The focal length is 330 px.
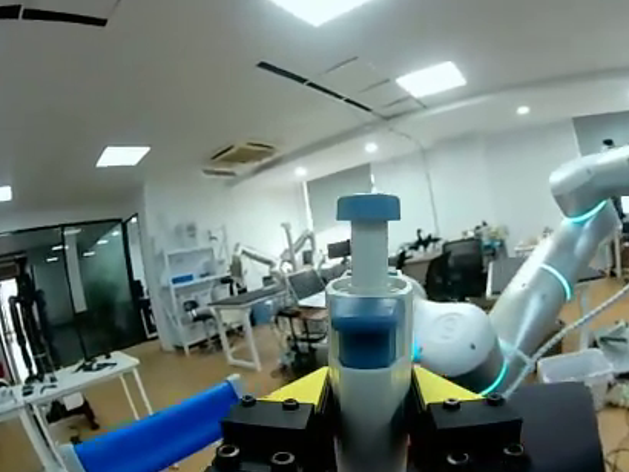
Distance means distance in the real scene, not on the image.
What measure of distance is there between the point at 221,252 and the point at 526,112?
5.218 m

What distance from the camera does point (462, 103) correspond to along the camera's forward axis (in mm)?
3303

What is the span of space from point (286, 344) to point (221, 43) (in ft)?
9.624

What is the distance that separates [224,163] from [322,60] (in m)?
2.728

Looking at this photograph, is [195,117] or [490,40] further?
[195,117]

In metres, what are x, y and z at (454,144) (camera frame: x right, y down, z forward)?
(2.251, -1.528, 4.834)

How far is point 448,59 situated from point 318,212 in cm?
457.2

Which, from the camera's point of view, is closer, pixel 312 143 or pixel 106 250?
pixel 312 143

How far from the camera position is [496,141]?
4.444 metres

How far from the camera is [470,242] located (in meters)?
3.154

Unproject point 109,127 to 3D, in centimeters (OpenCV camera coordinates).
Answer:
(-205.7, -105.5, 262.1)

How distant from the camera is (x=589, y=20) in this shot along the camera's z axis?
4.675ft

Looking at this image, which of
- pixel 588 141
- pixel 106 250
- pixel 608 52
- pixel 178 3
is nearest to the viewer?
pixel 178 3

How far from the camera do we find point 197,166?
15.063 feet

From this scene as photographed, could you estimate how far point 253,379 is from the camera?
9.701 ft

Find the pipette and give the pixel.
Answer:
[367,432]

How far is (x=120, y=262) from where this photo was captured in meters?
5.332

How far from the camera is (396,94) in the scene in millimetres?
3213
